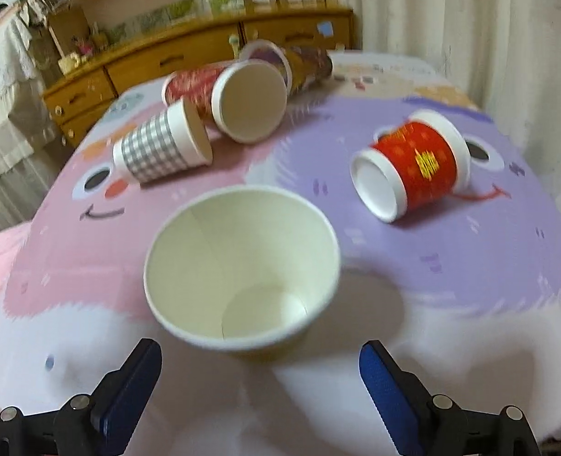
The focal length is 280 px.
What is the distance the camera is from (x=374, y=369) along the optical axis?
0.304 feet

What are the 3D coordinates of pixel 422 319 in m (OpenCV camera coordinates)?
(0.095, 0.056, 0.162)

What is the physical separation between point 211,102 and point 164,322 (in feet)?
0.77

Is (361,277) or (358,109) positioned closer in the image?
(361,277)

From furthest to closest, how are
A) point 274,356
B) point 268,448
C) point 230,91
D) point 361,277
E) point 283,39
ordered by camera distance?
point 283,39 → point 230,91 → point 361,277 → point 274,356 → point 268,448

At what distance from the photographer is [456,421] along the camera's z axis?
0.182ft

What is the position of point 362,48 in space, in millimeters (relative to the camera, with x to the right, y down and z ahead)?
(271, -592, 758)

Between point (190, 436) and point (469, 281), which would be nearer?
point (190, 436)

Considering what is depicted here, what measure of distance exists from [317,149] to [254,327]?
7.54 inches

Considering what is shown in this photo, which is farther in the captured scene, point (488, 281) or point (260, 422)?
point (488, 281)

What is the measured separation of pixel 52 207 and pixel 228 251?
0.33m

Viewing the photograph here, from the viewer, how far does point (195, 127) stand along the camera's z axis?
24.8cm

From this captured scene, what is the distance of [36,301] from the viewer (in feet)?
0.66

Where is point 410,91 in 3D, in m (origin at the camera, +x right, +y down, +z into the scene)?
(0.206, -0.222, 0.376)

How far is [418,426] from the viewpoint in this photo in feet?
0.19

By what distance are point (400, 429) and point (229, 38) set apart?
1.03 metres

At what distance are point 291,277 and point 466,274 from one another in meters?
0.14

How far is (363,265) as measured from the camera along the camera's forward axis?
193mm

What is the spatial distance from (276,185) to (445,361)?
7.69 inches

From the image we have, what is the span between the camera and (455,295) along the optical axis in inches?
6.67

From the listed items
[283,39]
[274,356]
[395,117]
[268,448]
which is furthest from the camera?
[283,39]

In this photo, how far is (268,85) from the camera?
0.27 m

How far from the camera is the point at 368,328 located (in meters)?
0.16
